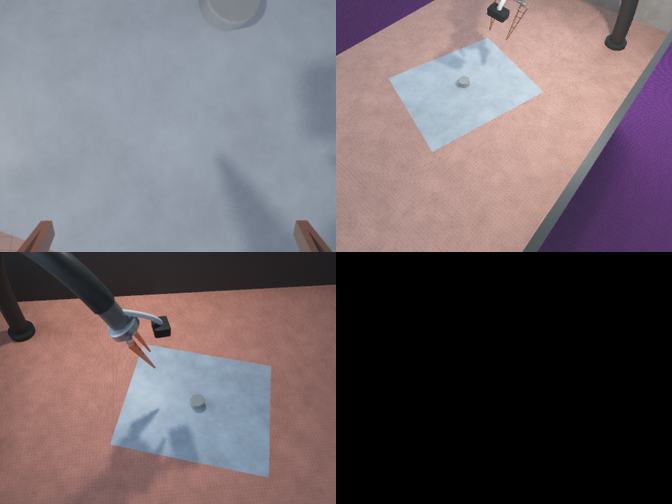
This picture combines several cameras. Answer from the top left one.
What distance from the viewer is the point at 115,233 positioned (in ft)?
0.831

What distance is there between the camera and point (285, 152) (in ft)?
0.905

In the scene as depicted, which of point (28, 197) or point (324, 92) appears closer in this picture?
point (28, 197)

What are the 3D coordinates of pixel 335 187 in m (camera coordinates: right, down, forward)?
(0.140, 0.052, 0.284)

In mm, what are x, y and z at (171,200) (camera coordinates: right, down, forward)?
(3, 57, 260)

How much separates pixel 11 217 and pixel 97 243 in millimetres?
63

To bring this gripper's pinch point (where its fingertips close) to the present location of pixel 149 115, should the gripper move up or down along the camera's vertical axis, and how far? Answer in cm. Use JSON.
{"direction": "up", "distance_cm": 3.5}

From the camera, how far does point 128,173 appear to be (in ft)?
0.835

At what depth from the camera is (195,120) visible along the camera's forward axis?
0.863 feet

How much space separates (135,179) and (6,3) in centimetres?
15.7

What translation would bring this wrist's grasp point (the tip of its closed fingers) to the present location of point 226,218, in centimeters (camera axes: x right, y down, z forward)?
(4.5, 4.6, 17.7)

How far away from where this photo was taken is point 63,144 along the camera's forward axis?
247 mm

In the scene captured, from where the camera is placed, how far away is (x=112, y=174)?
9.94 inches

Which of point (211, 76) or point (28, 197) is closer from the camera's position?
point (28, 197)

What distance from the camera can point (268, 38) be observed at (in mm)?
273

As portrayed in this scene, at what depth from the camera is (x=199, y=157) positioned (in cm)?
26.4

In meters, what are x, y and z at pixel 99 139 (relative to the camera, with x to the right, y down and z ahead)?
(-0.051, 0.010, 0.251)

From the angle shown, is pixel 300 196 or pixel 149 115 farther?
pixel 300 196

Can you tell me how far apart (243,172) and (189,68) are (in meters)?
0.093

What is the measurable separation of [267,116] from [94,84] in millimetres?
139

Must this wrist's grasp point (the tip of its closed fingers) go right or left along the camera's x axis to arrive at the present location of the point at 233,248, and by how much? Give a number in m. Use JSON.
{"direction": "right", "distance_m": 0.050}

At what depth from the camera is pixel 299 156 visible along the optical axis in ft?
0.912

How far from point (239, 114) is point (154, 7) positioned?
0.348 ft

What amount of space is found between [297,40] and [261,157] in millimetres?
100

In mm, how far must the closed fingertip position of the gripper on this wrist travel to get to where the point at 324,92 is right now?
237
